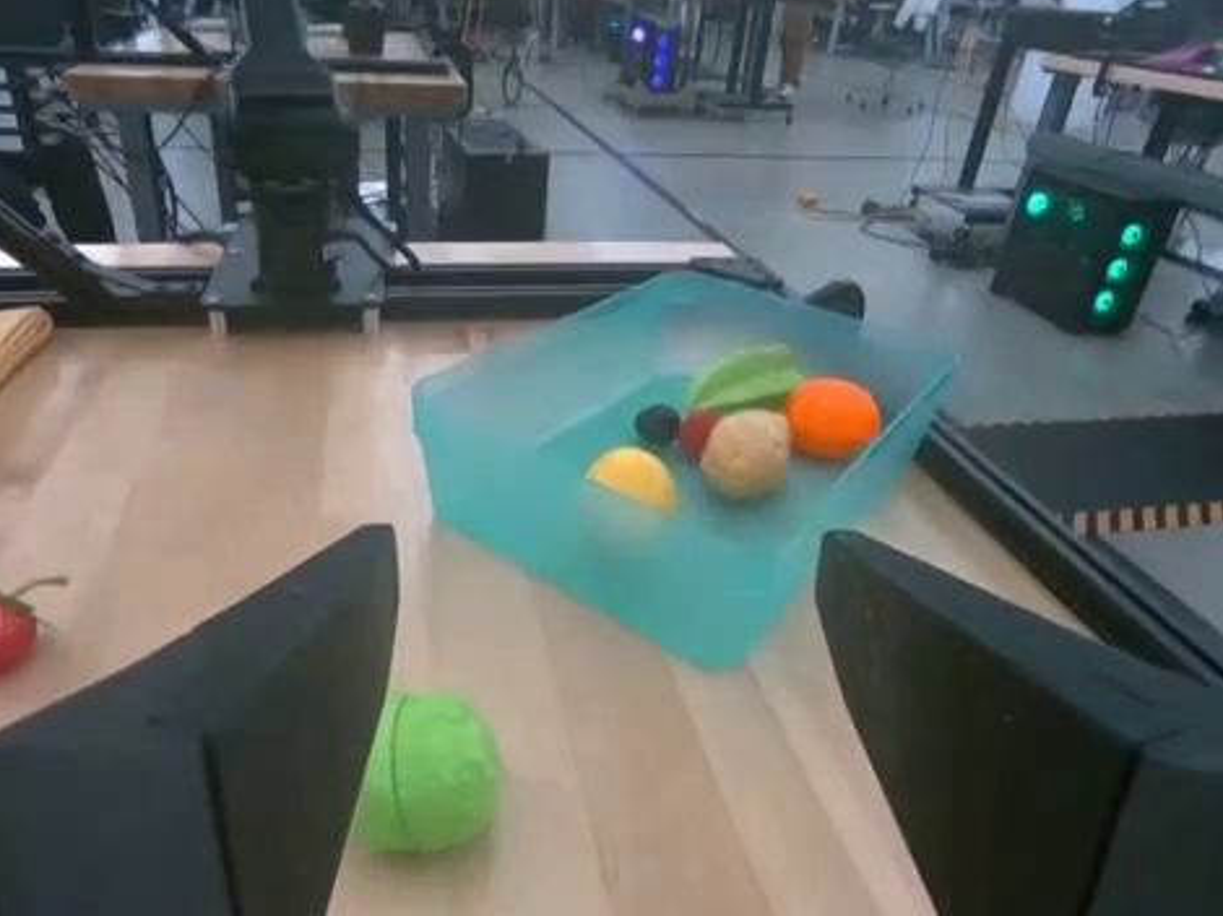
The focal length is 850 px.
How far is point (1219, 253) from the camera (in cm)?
303.8
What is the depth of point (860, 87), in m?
5.062
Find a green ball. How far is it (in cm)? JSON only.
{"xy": [428, 802], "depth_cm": 25.1}
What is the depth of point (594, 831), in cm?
27.7
